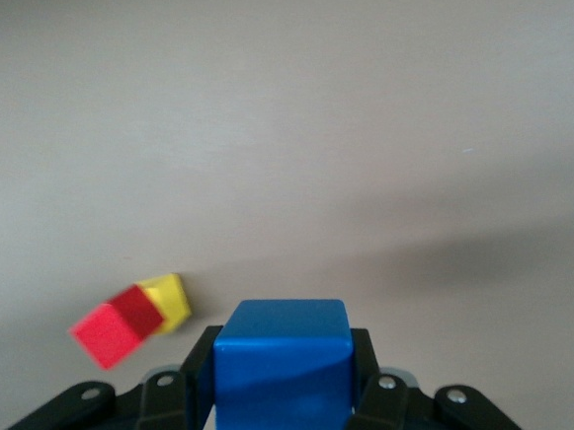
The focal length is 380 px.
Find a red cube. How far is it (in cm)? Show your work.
Position in the image: (118, 326)
Endpoints: (100, 305), (136, 349)
Size in pixels = √((136 - 100)² + (349 - 305)²) = 57 px
Real size ≈ 4.8 cm
Distance from the camera = focal length × real size / size in pixels = 380 × 4.8 / 57 = 32.0 cm
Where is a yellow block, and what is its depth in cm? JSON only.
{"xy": [164, 290], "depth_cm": 39.5}
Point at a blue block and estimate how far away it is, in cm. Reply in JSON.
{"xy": [283, 351], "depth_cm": 13.6}
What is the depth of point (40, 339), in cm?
45.3
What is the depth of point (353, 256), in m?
0.41
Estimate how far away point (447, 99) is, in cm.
37.3
